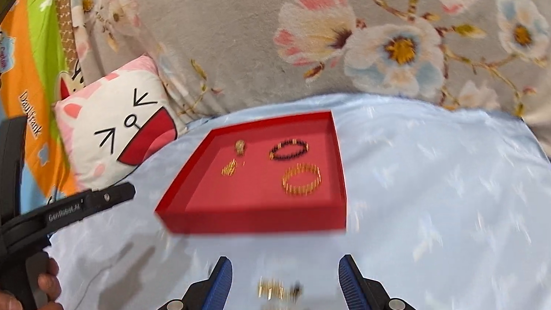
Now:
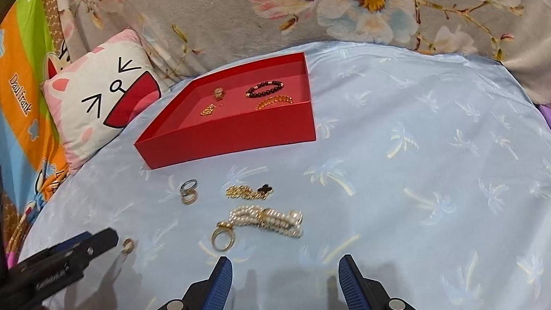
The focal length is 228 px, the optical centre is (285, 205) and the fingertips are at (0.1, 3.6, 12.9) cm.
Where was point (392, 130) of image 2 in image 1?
[419, 224]
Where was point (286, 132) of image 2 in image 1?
[317, 224]
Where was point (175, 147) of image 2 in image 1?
[198, 221]
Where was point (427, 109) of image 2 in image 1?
[453, 193]
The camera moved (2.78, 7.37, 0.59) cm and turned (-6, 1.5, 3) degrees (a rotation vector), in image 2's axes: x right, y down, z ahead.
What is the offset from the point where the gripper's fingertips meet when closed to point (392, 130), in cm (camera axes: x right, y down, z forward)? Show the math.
Same point in image 1: (419, 224)
Lens distortion: too large to triangulate
Depth by eye ≈ 22.8 cm
Right of the camera ≈ 12.2 cm
Down from the camera ≈ -8.5 cm
Offset = (right, down, depth) - fingertips = (12.2, -8.5, 22.8) - (0.1, 3.6, 12.9) = (12.1, -12.1, 9.9) cm
Between the fingers? no
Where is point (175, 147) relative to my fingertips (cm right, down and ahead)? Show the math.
Same point in image 1: (198, 221)
Lens distortion: too large to triangulate
Depth by eye ≈ 25.7 cm
Right of the camera ≈ -13.9 cm
Down from the camera ≈ -7.3 cm
Offset = (right, down, depth) - fingertips = (-13.9, -7.3, 25.7) - (0.1, 3.6, 12.9) = (-14.0, -10.9, 12.8) cm
Between the fingers? no
